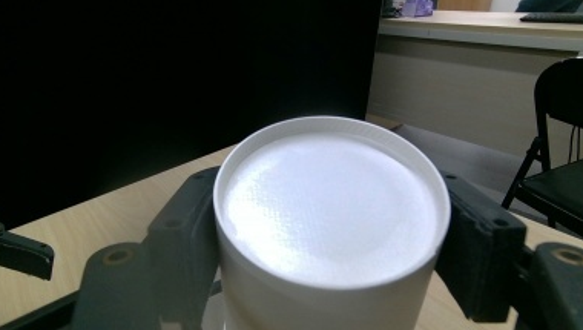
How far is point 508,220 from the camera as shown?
0.228 feet

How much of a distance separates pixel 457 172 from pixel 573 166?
0.767 metres

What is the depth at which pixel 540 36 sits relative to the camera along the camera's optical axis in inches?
45.45

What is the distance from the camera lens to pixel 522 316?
0.067 m

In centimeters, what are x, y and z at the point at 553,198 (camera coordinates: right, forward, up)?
(64.9, 81.9, -8.4)

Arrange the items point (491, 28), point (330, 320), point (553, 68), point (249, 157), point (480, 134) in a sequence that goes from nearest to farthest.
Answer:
point (330, 320), point (249, 157), point (553, 68), point (491, 28), point (480, 134)

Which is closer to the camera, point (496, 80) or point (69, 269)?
point (69, 269)

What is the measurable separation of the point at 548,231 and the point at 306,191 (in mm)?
435

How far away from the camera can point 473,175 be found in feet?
5.464

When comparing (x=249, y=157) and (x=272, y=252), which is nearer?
(x=272, y=252)

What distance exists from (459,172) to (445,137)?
417 millimetres

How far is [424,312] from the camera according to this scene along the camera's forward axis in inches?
11.98

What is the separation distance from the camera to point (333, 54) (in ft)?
3.941

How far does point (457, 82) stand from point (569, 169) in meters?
0.635

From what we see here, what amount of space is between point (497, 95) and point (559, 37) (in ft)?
0.906

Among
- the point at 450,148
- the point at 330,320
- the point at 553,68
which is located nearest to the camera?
the point at 330,320

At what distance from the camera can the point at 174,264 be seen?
0.067m

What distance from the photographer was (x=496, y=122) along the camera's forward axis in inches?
54.26

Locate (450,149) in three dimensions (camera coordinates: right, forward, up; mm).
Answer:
(919, 1925, 88)

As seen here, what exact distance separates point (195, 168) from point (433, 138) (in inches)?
71.61

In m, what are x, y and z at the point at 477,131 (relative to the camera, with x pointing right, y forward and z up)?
(0.813, 1.448, 0.147)

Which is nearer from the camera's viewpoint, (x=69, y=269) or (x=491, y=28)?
(x=69, y=269)

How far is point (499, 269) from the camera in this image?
0.069m
